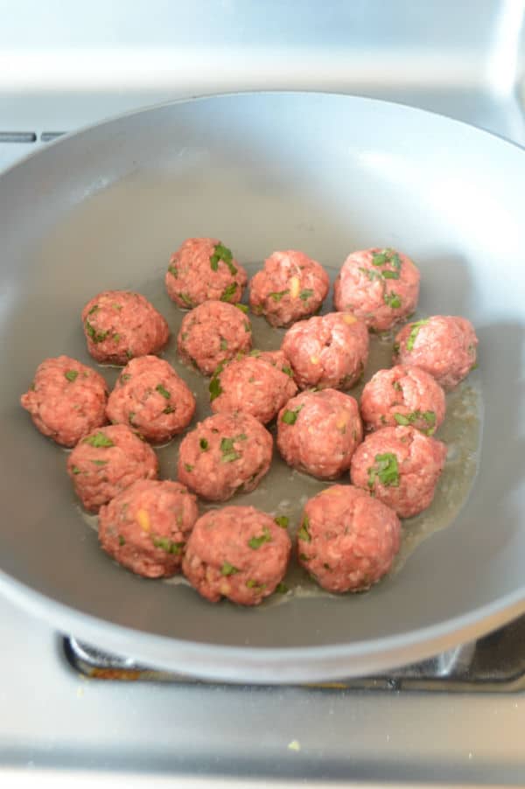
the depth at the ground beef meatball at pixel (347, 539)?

approx. 38.0 centimeters

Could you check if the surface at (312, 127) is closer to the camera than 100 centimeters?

yes

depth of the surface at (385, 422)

approx. 43.2 centimeters

